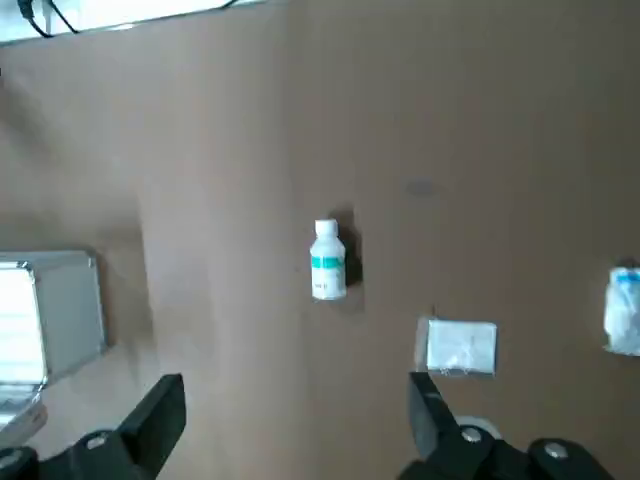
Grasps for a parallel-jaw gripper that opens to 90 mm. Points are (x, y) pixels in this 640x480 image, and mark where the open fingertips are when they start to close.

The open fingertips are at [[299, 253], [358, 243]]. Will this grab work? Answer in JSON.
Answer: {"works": true}

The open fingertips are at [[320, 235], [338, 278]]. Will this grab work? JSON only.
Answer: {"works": false, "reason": "too_narrow"}

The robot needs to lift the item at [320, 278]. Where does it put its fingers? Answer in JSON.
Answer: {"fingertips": [[306, 257], [352, 257]]}

